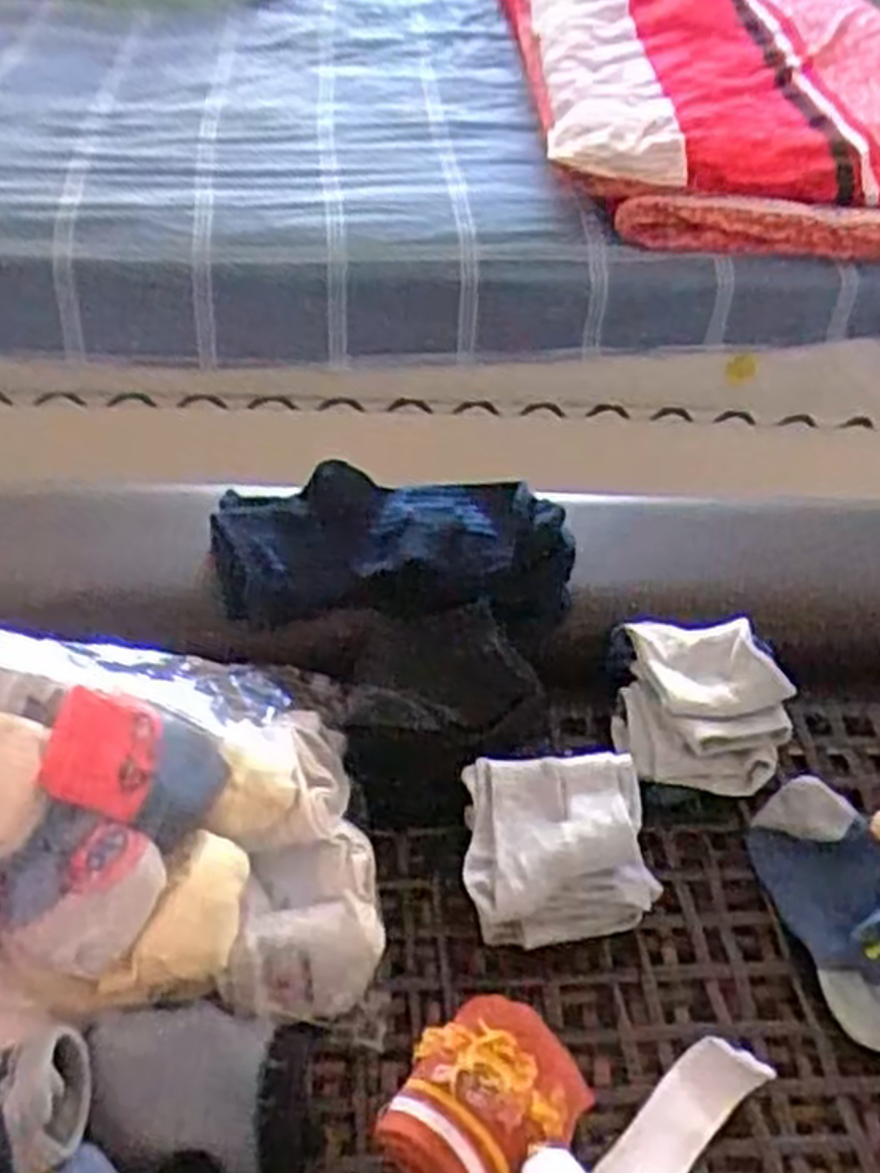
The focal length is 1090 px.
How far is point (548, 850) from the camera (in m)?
0.577
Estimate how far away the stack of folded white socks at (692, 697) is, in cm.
68.3
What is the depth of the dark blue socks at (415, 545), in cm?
71.9
